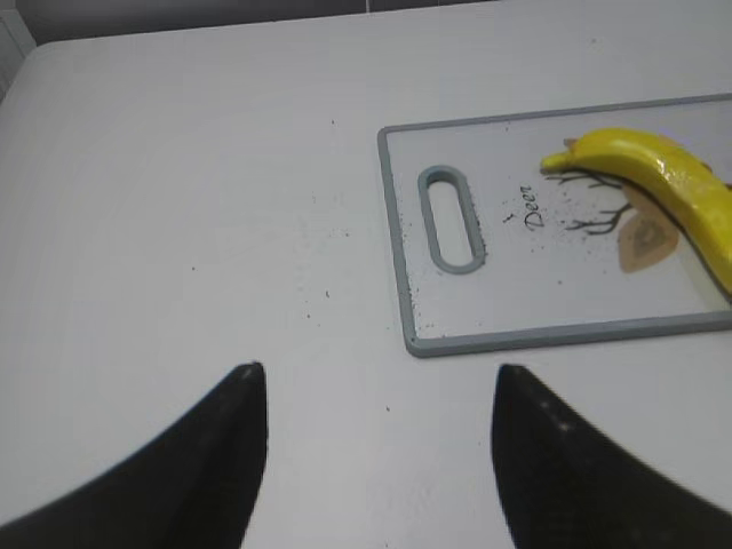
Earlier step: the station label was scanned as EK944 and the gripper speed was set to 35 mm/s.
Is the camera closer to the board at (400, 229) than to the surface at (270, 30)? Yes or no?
yes
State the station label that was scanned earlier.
The scanned station label was EK944.
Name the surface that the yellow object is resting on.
a cutting board
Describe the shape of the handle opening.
elongated with rounded ends
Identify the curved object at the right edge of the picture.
a banana
